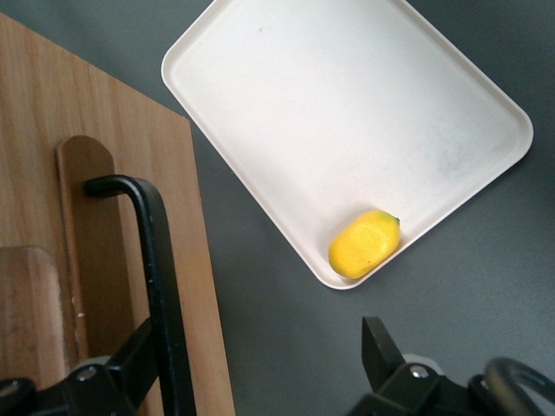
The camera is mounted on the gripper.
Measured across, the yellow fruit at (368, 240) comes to five centimetres.
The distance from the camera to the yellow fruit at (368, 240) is thirty-three centimetres.
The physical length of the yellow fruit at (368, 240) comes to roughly eight centimetres.
